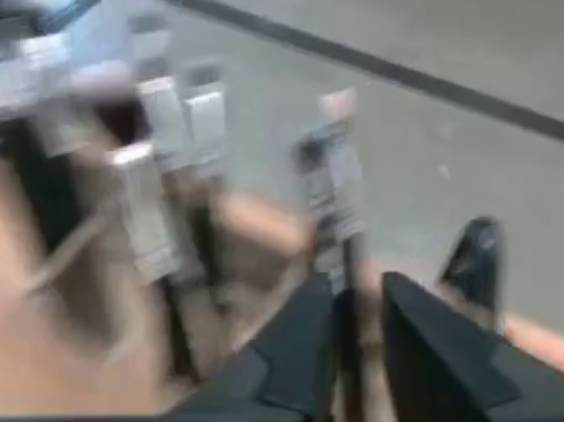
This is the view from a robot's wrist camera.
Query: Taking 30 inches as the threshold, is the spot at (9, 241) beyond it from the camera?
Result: No
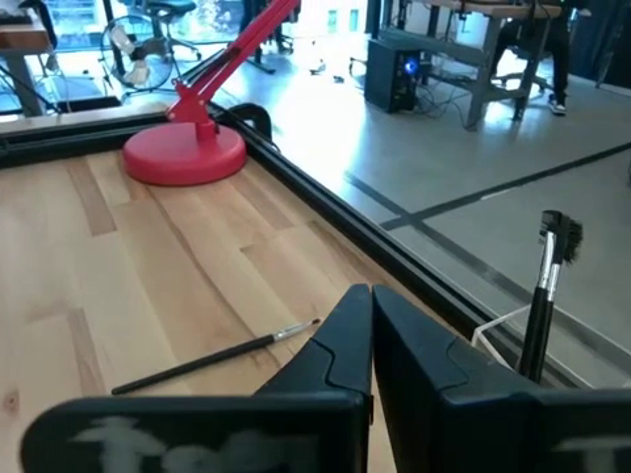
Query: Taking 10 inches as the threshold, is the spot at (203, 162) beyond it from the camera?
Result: Yes
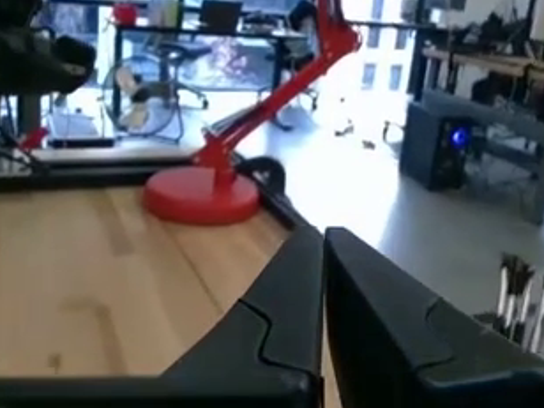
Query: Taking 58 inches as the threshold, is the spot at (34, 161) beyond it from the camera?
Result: No
